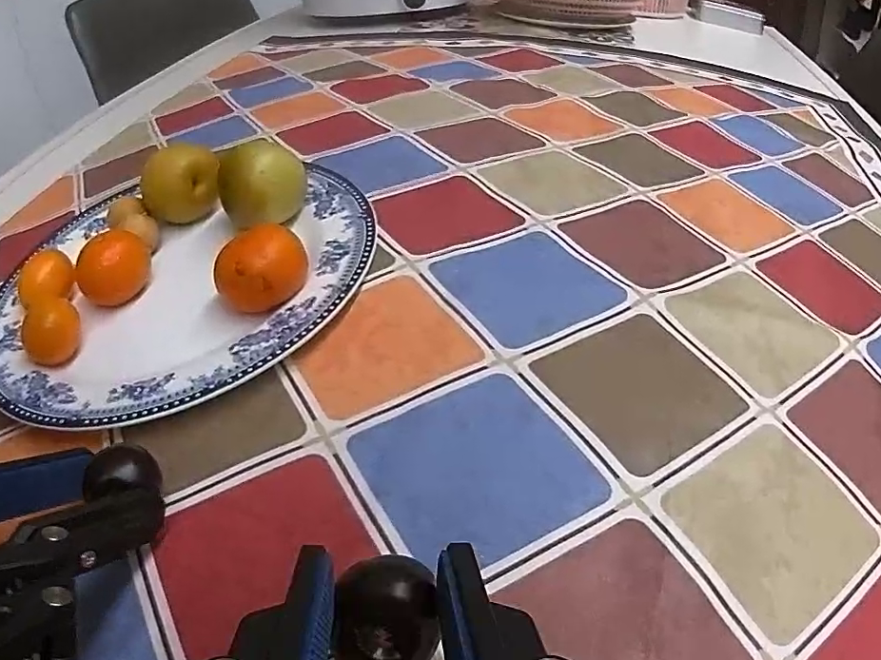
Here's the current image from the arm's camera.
If a hand at the photo's centre reaches for the blue-and-white plate near <162, 353>, does it go left or right?

Left

Would the large green fruit near <262, 181> sit on the left once the photo is rotated through 180 degrees?

No

Sweeping your eyes across from the left edge, would the large orange near <262, 266> be seen after or before the midpoint?

Before

